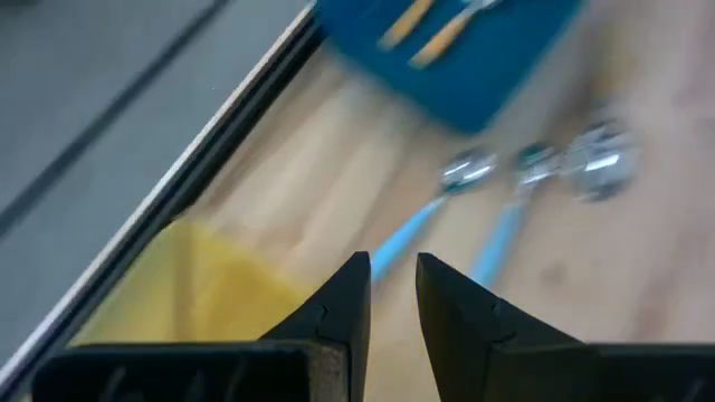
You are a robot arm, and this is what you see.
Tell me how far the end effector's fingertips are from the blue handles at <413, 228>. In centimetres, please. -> The fingertips are 17.3 cm from the blue handles at <413, 228>.
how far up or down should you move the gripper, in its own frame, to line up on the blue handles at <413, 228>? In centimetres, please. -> The gripper's vertical error to the blue handles at <413, 228>, expressed in its own frame, is 5.8 cm down.
